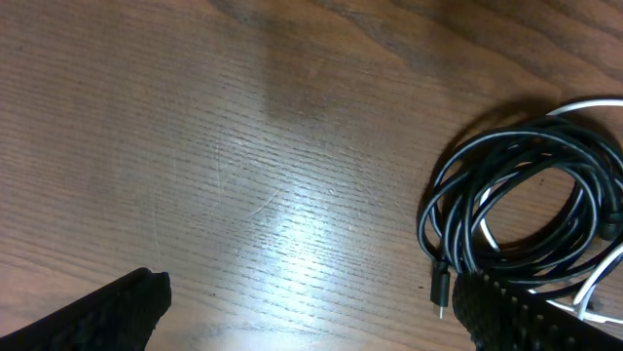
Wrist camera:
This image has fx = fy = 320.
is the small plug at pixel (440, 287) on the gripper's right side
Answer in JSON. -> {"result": true}
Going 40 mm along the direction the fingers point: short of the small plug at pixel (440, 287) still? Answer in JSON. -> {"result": true}
